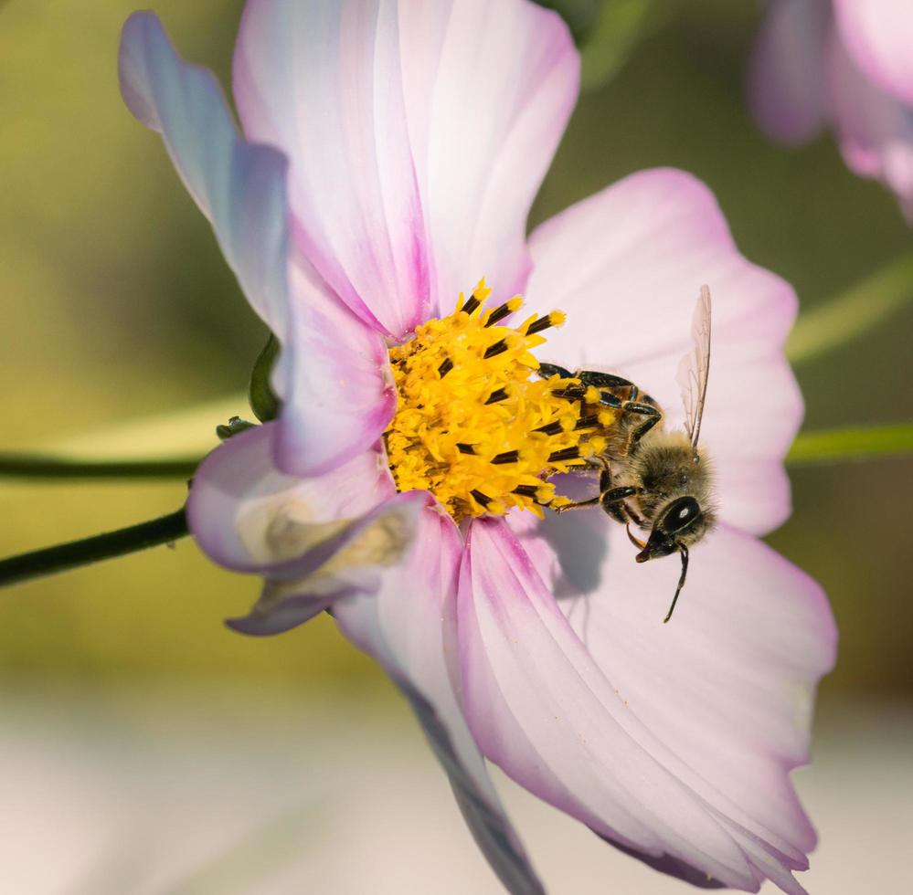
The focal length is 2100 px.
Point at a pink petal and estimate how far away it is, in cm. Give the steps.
Location: (651, 317)
Edges: (590, 196), (788, 514)
Apparent span = √((788 - 590)² + (514 - 196)²) = 375 px
Actual span ≈ 2.2 cm
Depth = focal length · actual span / apparent span = 2100 · 2.2 / 375 = 12.3 cm
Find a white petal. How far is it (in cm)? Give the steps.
Location: (212, 163)
Edges: (132, 15), (283, 332)
Apparent span = √((283 - 132)² + (332 - 15)²) = 351 px
Actual span ≈ 1.5 cm
Depth = focal length · actual span / apparent span = 2100 · 1.5 / 351 = 9.0 cm
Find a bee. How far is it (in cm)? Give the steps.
Location: (654, 456)
Edges: (663, 620), (701, 289)
Apparent span = √((701 - 663)² + (620 - 289)²) = 333 px
Actual span ≈ 1.8 cm
Depth = focal length · actual span / apparent span = 2100 · 1.8 / 333 = 11.4 cm
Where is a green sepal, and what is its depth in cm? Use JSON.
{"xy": [262, 384], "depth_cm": 9.6}
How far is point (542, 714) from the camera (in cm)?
10.6
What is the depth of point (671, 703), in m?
0.113
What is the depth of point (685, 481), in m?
0.115
